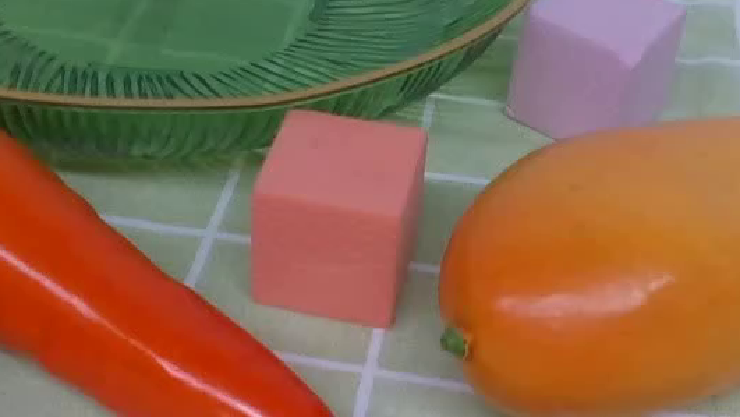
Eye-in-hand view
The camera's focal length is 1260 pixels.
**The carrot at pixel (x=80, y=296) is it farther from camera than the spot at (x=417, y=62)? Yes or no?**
No

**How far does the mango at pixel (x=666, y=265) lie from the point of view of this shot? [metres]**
~0.251 metres

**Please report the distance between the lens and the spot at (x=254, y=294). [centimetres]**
~30.2 centimetres

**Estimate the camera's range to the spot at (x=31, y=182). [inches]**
~11.0 inches

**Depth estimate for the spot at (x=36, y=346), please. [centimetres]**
~26.7 centimetres

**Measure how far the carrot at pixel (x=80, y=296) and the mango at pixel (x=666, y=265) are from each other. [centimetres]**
~12.0 centimetres

